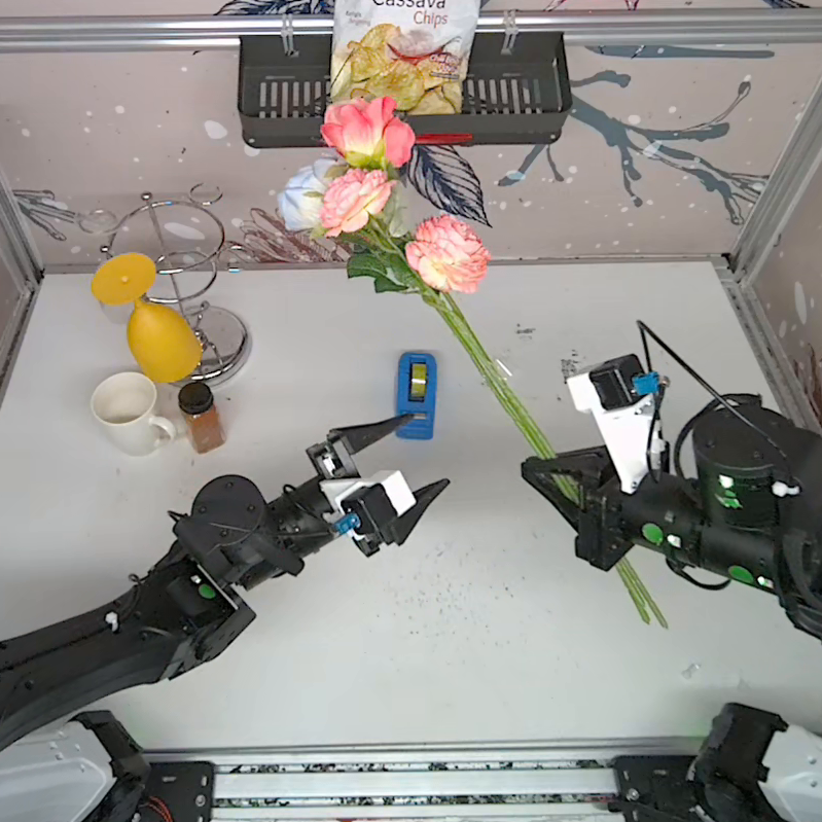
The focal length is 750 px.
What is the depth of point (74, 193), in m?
1.170
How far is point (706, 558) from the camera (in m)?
0.501
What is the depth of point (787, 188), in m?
1.145
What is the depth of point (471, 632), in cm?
86.1
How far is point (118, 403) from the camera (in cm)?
98.3
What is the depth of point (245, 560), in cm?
59.4
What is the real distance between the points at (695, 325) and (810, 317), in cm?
15.7
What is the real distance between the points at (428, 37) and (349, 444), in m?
0.506
